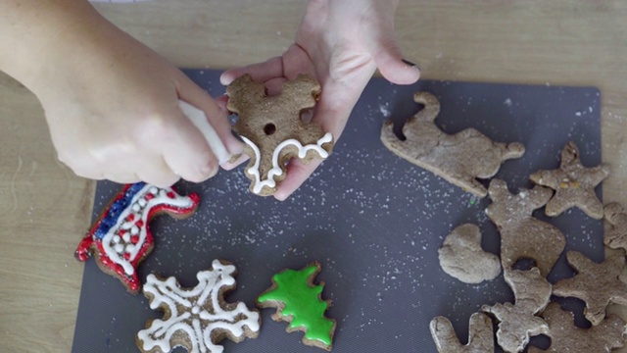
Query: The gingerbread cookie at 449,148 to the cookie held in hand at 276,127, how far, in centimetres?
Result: 15.6
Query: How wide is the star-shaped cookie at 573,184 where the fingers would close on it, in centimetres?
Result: 6.0
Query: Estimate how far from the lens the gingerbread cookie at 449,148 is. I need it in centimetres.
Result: 77.0
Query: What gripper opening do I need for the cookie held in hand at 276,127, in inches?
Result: 3.1
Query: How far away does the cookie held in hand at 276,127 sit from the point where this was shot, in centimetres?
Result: 69.3
